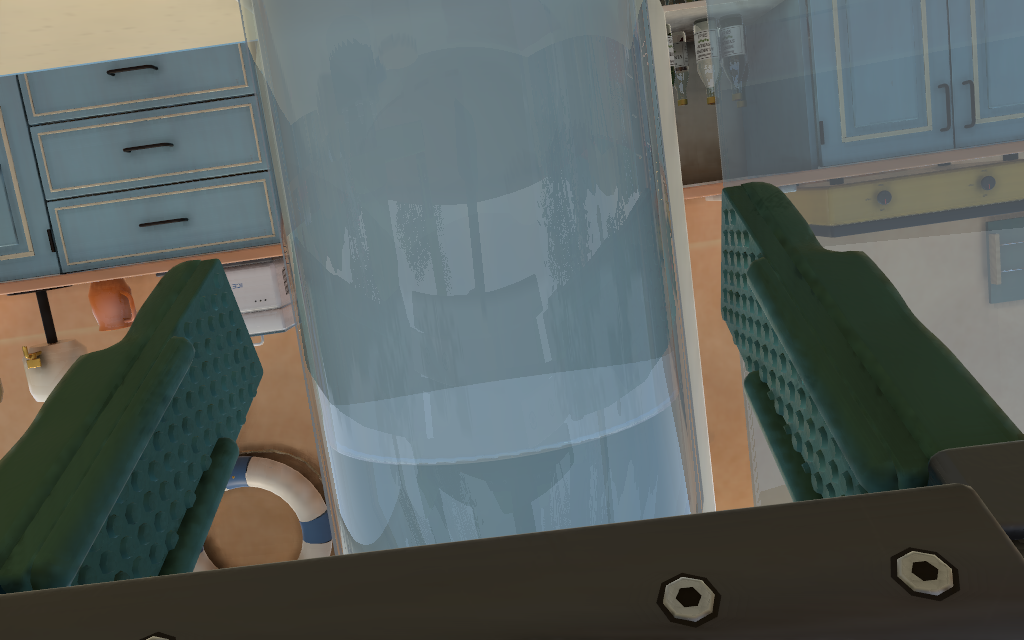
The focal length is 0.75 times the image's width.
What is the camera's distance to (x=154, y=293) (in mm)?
138

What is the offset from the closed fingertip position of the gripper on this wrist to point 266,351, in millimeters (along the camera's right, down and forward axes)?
(-828, 114, 2484)

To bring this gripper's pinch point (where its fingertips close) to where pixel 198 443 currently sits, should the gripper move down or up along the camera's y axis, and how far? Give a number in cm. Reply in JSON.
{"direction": "down", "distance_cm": 2.7}

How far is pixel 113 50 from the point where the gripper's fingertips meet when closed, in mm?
244

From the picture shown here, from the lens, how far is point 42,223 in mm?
2006

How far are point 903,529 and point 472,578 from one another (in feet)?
0.12

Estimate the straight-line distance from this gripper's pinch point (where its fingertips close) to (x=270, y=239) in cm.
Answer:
198.0

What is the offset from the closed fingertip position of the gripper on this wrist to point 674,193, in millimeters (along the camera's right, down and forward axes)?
(53, -29, 67)

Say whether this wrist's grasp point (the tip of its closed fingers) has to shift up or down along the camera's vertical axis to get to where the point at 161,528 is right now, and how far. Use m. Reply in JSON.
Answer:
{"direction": "down", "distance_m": 0.038}

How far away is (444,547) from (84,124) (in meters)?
2.25

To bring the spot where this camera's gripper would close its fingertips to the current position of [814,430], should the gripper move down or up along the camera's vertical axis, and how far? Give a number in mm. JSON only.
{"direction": "down", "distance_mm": 22}

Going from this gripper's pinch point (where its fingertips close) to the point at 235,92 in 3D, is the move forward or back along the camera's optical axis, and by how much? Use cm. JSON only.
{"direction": "forward", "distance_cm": 181.2}

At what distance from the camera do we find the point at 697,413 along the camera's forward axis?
0.23 meters

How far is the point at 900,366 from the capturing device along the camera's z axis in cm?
9.3

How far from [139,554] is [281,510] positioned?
9.169ft

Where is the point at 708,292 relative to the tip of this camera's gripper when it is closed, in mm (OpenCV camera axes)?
(674, -86, 2480)

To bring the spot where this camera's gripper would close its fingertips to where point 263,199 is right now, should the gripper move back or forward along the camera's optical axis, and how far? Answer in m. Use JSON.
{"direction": "forward", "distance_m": 1.853}

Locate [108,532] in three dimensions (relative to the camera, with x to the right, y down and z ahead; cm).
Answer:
(-5.3, 2.8, 10.2)

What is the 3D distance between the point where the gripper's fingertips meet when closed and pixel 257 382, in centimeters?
5.0

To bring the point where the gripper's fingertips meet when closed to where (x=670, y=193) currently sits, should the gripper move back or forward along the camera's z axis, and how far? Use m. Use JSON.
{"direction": "forward", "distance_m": 0.066}
